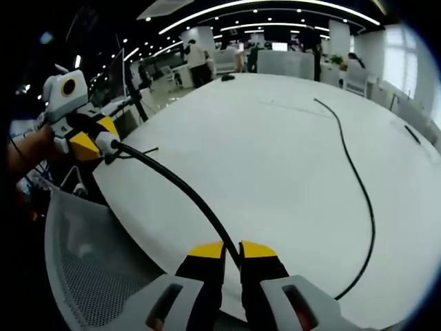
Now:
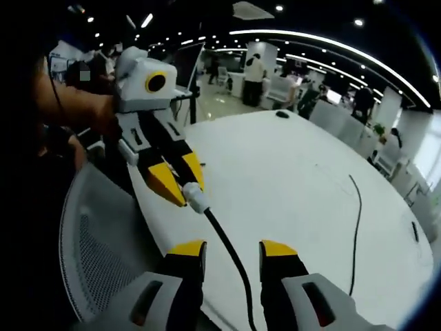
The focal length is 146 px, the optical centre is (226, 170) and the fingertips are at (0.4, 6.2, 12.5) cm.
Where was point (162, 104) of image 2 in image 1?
[81, 101]
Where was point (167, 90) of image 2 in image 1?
[80, 88]
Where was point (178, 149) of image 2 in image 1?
[95, 120]
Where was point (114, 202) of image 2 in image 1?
[87, 215]
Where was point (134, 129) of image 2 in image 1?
[62, 126]
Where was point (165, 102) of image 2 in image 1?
[82, 98]
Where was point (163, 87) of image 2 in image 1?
[75, 87]
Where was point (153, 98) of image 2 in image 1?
[72, 100]
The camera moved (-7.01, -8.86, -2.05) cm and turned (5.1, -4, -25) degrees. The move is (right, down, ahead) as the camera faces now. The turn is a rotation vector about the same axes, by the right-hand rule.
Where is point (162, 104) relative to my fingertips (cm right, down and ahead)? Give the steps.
Same point in image 1: (81, 101)
Lens distortion: too large to triangulate
Estimated depth ≈ 16.5 cm
Right of the camera ≈ -8.4 cm
Down from the camera ≈ -8.8 cm
From the fingertips = (right, down, depth) - fingertips = (-8.4, -8.8, 16.5) - (0.4, 6.2, 12.5) = (-8.8, -15.0, 4.0) cm
Would closing now pinch that exact spot? no
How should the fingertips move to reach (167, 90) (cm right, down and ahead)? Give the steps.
Same point in image 1: (80, 88)
Lens distortion: too large to triangulate
Estimated depth ≈ 15.0 cm
Right of the camera ≈ -7.3 cm
Down from the camera ≈ -9.9 cm
From the fingertips = (right, down, depth) - fingertips = (-7.3, -9.9, 15.0) - (0.4, 6.2, 12.5) = (-7.7, -16.1, 2.5) cm
Would closing now pinch that exact spot? no
